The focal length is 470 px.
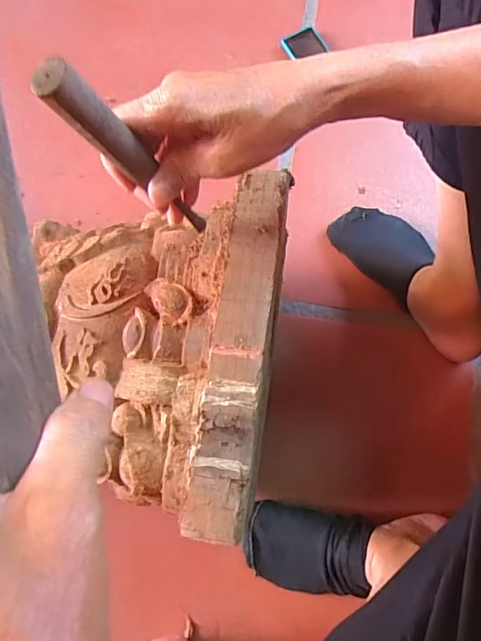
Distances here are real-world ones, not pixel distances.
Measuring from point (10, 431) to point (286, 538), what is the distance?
1.340 ft

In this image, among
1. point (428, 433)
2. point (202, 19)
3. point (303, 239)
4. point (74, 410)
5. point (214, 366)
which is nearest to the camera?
point (74, 410)

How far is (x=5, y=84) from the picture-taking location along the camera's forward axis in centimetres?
68.1

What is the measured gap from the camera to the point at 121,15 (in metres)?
0.71

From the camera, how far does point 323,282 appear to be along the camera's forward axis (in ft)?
1.99

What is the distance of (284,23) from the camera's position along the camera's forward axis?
0.71 m

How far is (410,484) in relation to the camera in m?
0.54

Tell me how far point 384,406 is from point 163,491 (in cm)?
31.9

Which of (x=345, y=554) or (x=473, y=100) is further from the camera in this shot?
(x=345, y=554)

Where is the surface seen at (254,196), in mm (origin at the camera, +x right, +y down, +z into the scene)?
(12, -101, 382)

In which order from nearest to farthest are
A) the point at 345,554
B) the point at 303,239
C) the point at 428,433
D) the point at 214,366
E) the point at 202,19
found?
the point at 214,366 → the point at 345,554 → the point at 428,433 → the point at 303,239 → the point at 202,19

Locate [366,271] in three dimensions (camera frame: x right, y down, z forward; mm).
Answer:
(155, -60, 577)

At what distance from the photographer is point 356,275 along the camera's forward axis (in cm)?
60.6

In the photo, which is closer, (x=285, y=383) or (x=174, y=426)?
(x=174, y=426)

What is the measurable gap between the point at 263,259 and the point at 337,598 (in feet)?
1.23

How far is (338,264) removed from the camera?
24.10 inches

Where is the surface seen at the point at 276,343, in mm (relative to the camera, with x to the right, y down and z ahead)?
(44, 28, 580)

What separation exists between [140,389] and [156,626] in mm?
318

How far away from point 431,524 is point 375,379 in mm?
170

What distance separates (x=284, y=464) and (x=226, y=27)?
651 mm

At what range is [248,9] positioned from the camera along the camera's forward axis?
0.72 metres

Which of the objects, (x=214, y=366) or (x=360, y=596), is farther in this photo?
(x=360, y=596)

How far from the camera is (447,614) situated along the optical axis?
0.27 meters
